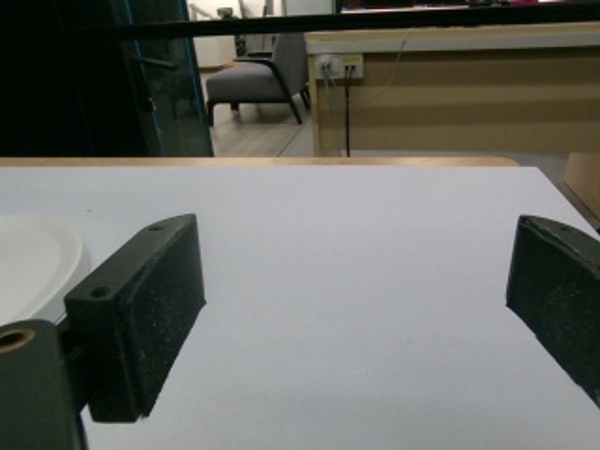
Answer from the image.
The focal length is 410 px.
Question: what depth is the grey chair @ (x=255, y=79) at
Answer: The grey chair @ (x=255, y=79) sits about 313.6 cm away.

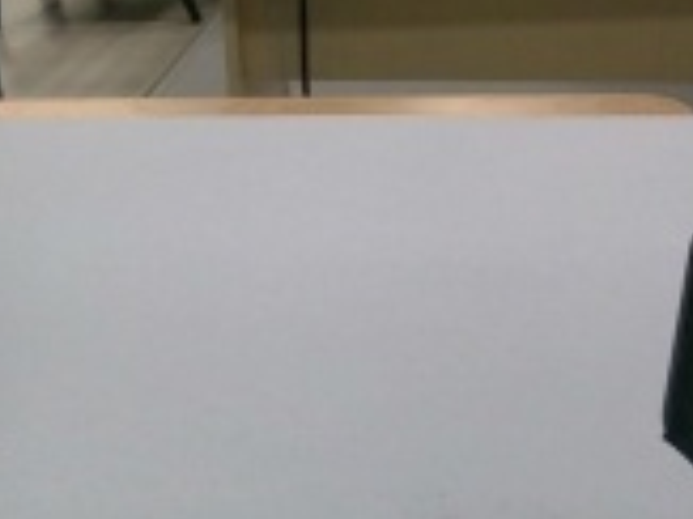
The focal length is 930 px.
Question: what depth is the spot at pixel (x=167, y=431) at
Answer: The spot at pixel (x=167, y=431) sits about 21.1 cm away.

